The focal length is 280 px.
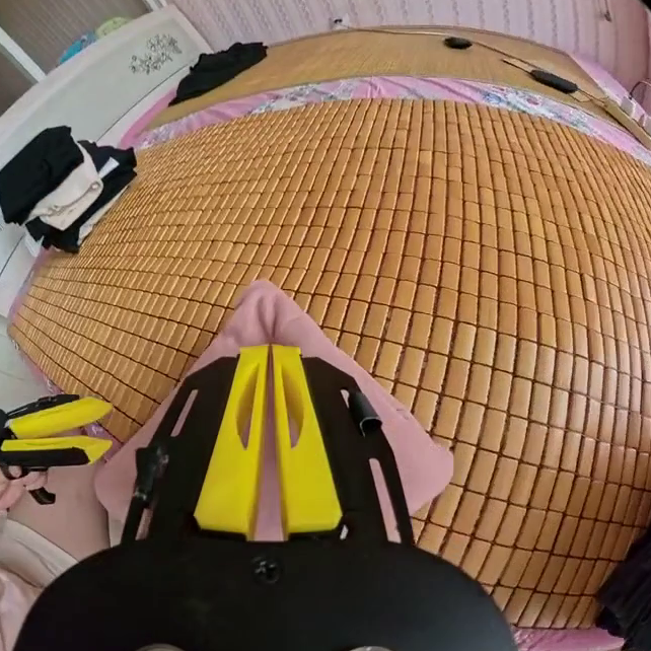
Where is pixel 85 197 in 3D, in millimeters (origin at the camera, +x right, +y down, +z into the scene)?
(-584, -349, 513)

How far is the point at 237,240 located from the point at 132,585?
1.480 feet

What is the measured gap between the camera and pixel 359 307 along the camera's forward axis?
32.4 centimetres

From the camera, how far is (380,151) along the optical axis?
1.487 ft

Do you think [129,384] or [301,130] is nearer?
[129,384]

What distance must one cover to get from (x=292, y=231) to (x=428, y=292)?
0.697 feet

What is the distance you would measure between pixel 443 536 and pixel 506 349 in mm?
192

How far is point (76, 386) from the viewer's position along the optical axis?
0.38m

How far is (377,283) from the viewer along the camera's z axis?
0.34m

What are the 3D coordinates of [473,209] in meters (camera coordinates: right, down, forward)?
(0.209, -0.160, 0.360)

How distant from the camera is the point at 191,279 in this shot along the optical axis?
412 mm

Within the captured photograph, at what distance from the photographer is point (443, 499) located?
0.736ft

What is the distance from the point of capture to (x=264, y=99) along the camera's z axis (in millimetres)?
708

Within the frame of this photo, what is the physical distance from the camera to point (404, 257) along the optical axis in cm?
34.7

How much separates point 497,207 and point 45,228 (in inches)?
37.60

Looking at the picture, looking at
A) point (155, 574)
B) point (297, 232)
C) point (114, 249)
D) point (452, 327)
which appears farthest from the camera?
point (114, 249)

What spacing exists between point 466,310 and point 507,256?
10.4 cm

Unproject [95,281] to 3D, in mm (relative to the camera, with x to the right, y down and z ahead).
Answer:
(-511, -113, 502)

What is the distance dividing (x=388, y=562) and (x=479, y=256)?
0.36 m

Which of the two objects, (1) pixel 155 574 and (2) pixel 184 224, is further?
(2) pixel 184 224

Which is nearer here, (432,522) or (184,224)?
(432,522)

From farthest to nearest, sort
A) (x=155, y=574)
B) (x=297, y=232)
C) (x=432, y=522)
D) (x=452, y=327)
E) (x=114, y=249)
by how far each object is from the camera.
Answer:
(x=114, y=249), (x=297, y=232), (x=452, y=327), (x=432, y=522), (x=155, y=574)

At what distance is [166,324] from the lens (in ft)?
1.26
